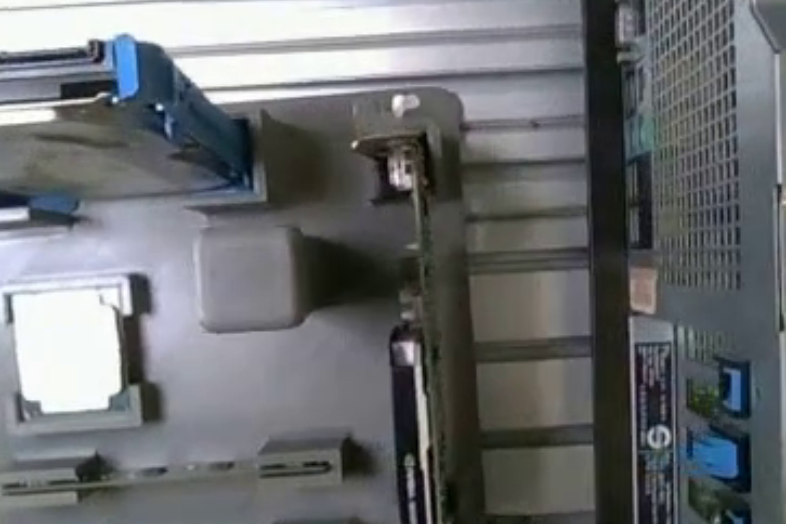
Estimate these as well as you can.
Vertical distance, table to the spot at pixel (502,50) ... 0mm
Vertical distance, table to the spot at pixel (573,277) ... 0mm
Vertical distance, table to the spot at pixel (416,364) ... 85mm
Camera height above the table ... 382mm
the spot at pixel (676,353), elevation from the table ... 21mm
